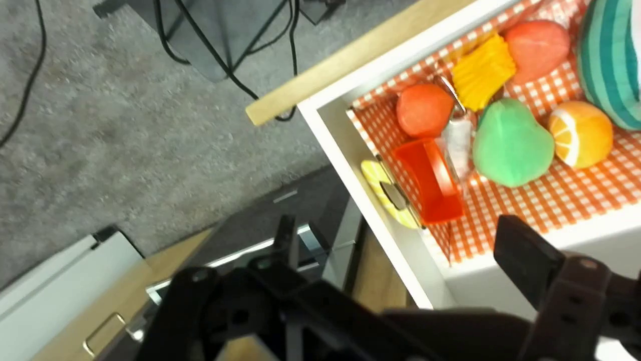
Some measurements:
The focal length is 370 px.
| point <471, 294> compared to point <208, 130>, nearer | Point <471, 294> |
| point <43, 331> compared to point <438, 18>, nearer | Point <438, 18> |
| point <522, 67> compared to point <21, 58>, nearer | Point <522, 67> |
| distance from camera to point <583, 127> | 295mm |
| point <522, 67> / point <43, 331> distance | 1580mm |
